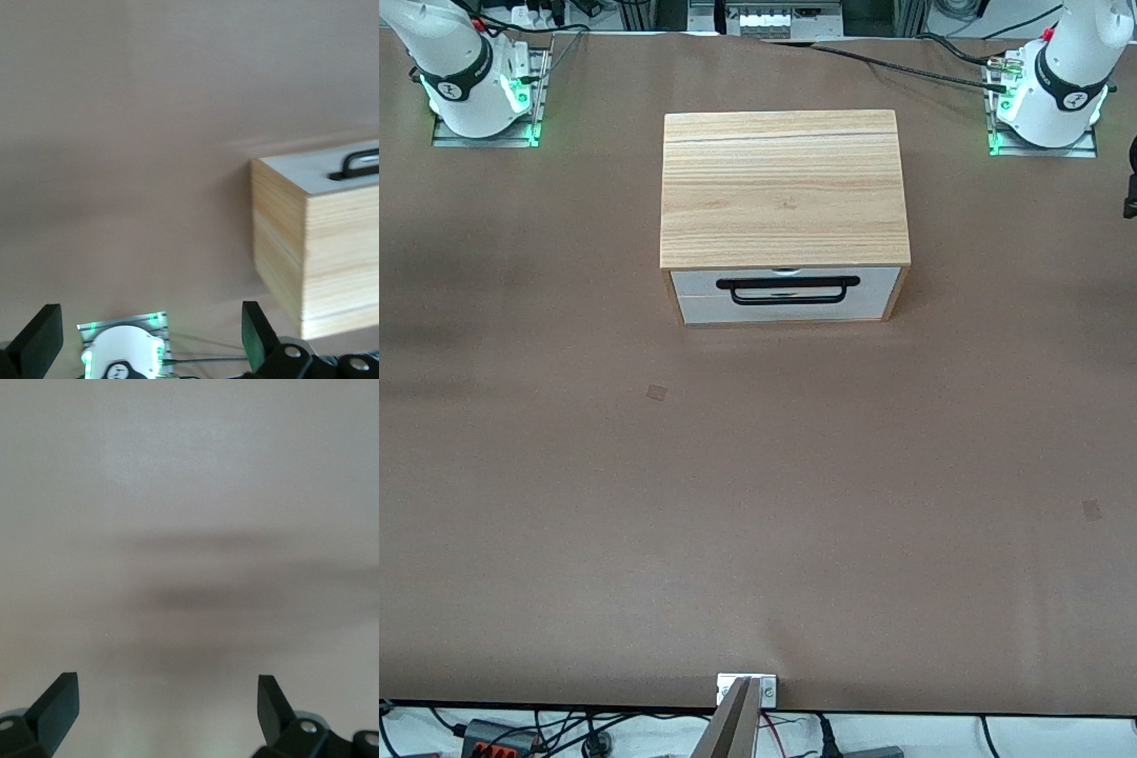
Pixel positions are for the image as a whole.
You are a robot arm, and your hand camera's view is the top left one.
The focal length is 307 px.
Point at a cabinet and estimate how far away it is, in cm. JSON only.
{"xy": [344, 252], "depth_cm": 44.6}
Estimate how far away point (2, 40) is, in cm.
45.8
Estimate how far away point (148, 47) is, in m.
0.49
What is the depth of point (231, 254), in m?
0.66
